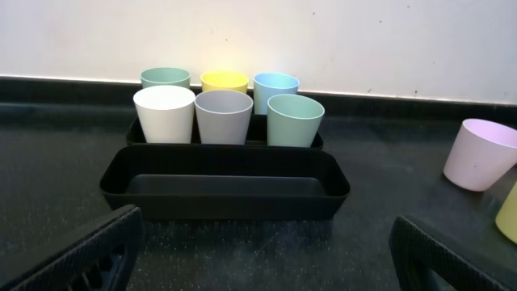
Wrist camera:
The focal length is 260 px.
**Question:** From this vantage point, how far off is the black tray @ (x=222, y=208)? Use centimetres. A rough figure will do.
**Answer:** 27 centimetres

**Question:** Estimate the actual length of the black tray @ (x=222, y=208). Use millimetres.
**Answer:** 263 millimetres

